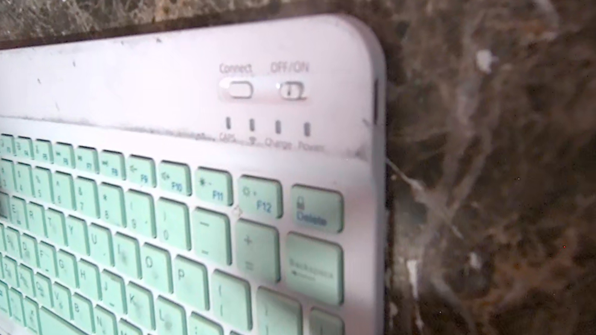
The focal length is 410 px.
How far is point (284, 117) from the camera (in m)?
0.093
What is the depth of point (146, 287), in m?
0.135
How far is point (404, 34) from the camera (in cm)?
8.2
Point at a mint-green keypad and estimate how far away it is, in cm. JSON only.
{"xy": [211, 223], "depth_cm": 11.1}
